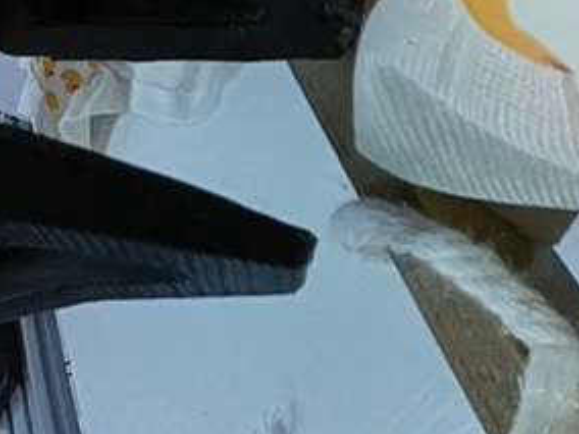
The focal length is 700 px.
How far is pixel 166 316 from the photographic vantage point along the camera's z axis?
1.124ft

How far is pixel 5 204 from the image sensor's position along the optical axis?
0.069 metres

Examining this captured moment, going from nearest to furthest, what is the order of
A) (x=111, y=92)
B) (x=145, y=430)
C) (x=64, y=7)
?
(x=64, y=7) < (x=145, y=430) < (x=111, y=92)

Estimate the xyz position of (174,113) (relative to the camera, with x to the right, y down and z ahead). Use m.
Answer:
(-0.067, -0.059, 0.397)

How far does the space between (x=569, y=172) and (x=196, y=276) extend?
0.146 feet

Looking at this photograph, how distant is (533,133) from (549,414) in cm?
2.9

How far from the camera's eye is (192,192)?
0.077 meters

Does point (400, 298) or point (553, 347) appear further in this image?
point (400, 298)

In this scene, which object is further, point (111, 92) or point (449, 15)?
point (111, 92)

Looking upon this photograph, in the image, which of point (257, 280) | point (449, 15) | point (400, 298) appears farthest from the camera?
point (400, 298)

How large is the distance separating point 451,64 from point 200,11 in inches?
2.26

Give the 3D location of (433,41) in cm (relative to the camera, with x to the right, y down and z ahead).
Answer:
(1.3, -1.7, 6.4)

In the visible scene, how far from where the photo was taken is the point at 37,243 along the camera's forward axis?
0.074 metres

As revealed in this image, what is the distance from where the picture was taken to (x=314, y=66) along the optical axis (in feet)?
0.371

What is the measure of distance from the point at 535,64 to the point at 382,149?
0.093ft

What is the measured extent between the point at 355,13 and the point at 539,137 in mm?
43

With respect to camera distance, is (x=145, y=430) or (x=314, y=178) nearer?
(x=314, y=178)

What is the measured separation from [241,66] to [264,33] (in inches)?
10.10

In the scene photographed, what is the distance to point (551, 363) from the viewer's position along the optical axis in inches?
2.69

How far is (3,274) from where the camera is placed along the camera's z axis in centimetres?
10.1

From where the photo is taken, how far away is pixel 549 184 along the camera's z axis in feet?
0.209

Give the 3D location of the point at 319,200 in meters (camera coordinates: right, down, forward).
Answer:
(0.012, -0.006, 0.279)

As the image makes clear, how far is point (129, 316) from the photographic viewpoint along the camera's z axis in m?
0.372
